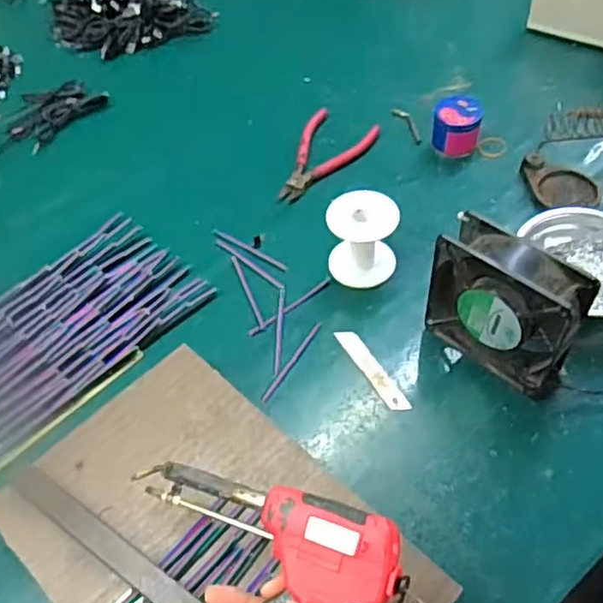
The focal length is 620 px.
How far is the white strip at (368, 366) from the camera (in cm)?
55.6
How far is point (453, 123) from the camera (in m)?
0.681
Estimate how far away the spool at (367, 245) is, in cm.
59.8
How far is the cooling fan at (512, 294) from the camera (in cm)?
51.4
